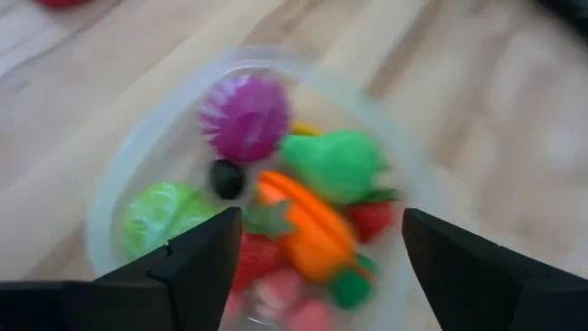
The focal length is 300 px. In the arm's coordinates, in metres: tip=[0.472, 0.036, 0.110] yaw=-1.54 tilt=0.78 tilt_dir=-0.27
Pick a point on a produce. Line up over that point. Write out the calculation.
Produce: pixel (308, 225)
Going straight down, the gripper lands at: (285, 243)
Error right in the picture ≈ 0.012 m
Error up in the picture ≈ 0.009 m
Picture right, in the arm's axes = (cos(yaw), sin(yaw)) = (cos(-1.54), sin(-1.54)) = (0.031, -1.000)
Picture up, in the arm's axes = (-sin(yaw), cos(yaw)) = (1.000, 0.031)
Move = error right × picture right + error up × picture up = 0.012 × (0.031, -1.000) + 0.009 × (1.000, 0.031) = (0.009, -0.012) m
Target = tip + move = (0.472, 0.036) + (0.009, -0.012) = (0.481, 0.024) m
Distance to move = √(0.009² + (-0.012)²) = 0.015 m
Already lined up (within 0.02 m)? 0.015 < 0.02, so yes
